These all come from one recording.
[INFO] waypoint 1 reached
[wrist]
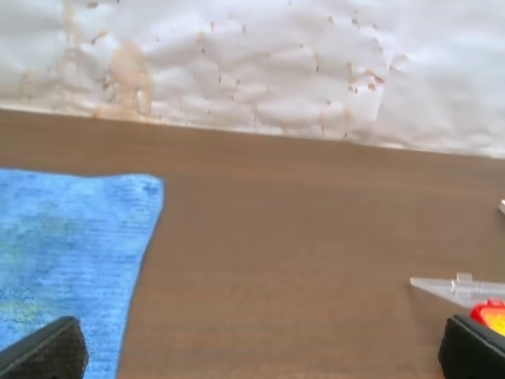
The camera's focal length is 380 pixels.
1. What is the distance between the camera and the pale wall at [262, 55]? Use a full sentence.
In camera coordinates, the pale wall at [262, 55] has a depth of 56.5 cm.
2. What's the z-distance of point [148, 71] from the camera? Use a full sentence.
Relative to the camera, point [148, 71] sits at a depth of 56.5 cm.
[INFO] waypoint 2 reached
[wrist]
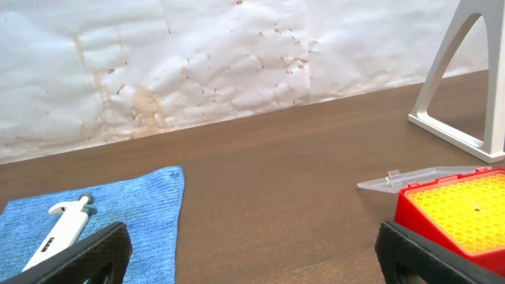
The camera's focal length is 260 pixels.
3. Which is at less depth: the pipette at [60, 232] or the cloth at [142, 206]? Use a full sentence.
Of the pipette at [60, 232] and the cloth at [142, 206], the one in front from the camera's view is the pipette.
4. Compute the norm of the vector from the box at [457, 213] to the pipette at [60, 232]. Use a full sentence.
Taking depth into account, the box at [457, 213] and the pipette at [60, 232] are 44.3 cm apart.
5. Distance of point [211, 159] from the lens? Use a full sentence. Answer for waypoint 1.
Along the camera's viewing axis, point [211, 159] is 52.2 cm out.
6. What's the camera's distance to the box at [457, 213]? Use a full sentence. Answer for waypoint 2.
Seen from the camera, the box at [457, 213] lies at a depth of 23.1 cm.
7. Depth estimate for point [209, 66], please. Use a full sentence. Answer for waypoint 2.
Seen from the camera, point [209, 66] lies at a depth of 56.5 cm.
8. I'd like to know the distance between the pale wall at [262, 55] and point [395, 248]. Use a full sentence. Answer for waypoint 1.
The 3D distance between the pale wall at [262, 55] and point [395, 248] comes to 33.3 cm.
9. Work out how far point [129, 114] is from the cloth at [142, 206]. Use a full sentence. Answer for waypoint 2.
distance from point [129, 114] to the cloth at [142, 206] is roughly 28.0 cm
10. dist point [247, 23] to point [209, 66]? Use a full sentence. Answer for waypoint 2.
Going straight from point [247, 23] to point [209, 66] covers 12.1 cm.
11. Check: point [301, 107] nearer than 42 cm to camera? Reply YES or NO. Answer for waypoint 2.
NO
